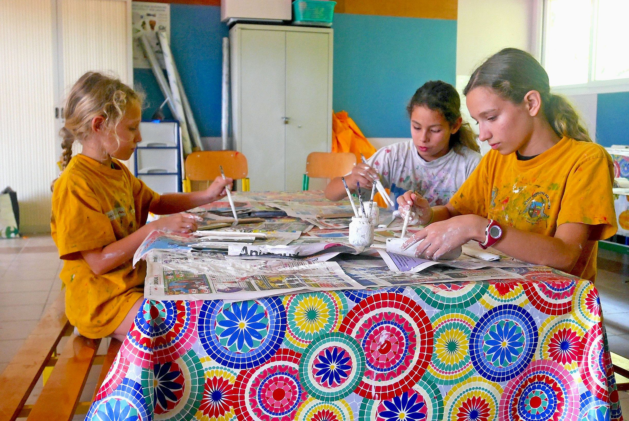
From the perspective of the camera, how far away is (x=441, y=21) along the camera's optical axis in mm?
6418

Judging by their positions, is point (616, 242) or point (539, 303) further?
point (616, 242)

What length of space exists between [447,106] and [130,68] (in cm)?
384

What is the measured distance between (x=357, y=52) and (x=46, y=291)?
4052 millimetres

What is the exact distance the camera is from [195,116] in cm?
576

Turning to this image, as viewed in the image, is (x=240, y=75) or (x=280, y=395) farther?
(x=240, y=75)

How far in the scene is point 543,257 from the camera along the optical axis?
125cm

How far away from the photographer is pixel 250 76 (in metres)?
5.43

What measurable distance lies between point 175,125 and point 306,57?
1409 millimetres

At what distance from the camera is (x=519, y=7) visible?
289 inches

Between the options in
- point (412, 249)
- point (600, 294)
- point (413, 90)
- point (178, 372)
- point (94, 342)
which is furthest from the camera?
point (413, 90)

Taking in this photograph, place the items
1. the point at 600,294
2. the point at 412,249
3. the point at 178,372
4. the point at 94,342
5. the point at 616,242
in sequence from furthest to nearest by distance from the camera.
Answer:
the point at 616,242, the point at 600,294, the point at 94,342, the point at 412,249, the point at 178,372

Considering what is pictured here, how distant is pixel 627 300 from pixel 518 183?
226 cm

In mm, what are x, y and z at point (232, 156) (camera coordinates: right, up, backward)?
(-500, 329, -3498)

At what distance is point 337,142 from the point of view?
5.95 metres

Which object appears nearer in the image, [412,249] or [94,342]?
[412,249]

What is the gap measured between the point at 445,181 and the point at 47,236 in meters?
4.13

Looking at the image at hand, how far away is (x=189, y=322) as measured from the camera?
0.95m

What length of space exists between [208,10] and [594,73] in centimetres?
412

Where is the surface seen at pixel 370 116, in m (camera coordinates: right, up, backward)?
(0.61, 1.03, -6.30)

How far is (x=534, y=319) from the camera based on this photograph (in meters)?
1.06

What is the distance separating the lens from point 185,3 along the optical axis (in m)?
5.64

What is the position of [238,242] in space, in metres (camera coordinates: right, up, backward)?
(-0.19, -0.08, -1.46)
